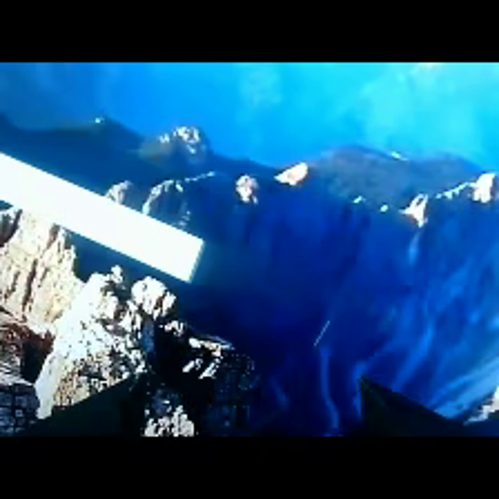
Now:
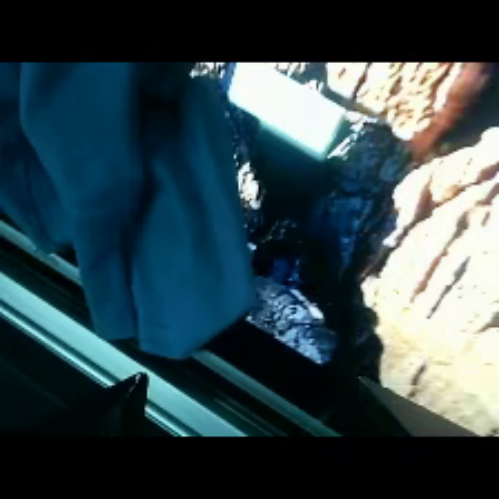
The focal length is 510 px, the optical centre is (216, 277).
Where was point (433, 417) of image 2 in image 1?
on the gripper
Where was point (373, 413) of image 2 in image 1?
on the gripper
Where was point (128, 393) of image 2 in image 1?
on the gripper
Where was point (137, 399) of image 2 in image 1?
on the gripper
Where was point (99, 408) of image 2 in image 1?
on the gripper
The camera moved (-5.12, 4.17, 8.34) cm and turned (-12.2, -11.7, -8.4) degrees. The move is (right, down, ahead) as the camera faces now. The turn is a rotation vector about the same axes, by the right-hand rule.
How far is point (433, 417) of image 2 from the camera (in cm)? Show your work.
Same point in image 1: it moves with the camera, so can't triangulate
Depth ≈ 12.5 cm
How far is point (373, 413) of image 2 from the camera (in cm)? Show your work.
Same point in image 1: it moves with the camera, so can't triangulate
Depth ≈ 14.5 cm
